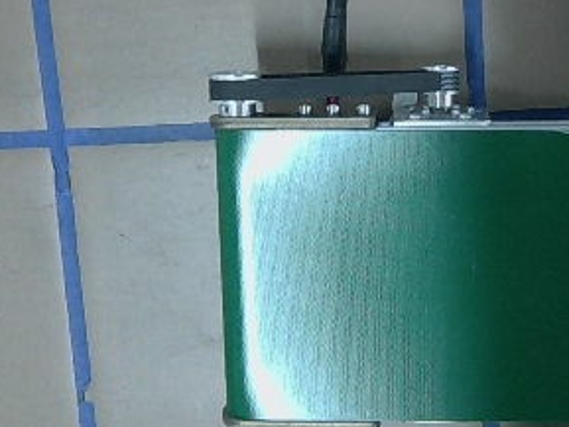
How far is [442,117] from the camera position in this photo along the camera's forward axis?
1.452 feet

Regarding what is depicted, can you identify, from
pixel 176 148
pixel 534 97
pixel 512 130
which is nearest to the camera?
pixel 512 130

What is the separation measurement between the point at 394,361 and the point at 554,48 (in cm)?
18.9

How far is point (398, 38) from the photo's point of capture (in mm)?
494

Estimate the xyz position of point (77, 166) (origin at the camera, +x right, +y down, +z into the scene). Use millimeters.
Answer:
(-117, -28, 543)

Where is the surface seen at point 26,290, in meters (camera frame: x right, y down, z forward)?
(-0.150, 0.044, 0.566)

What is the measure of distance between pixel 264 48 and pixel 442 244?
6.02 inches

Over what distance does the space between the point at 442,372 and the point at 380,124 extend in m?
0.128

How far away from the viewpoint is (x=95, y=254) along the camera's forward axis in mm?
554

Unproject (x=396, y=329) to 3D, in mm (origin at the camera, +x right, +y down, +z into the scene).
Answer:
(56, 58, 456)

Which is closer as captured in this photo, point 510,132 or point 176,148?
point 510,132

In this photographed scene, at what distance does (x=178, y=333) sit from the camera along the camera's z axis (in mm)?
557

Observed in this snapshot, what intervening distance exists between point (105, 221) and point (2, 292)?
0.077 meters

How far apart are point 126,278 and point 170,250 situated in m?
0.031

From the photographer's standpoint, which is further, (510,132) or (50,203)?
(50,203)

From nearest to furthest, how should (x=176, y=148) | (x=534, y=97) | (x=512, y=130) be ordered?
(x=512, y=130), (x=534, y=97), (x=176, y=148)

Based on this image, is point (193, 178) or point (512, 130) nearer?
point (512, 130)

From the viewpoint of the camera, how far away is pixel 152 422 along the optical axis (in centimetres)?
57.4

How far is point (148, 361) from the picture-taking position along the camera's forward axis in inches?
22.22

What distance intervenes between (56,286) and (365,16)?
0.791ft

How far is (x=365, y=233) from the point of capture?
1.471ft

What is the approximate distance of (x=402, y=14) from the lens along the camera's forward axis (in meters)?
0.490

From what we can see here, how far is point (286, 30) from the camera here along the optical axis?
0.503 m
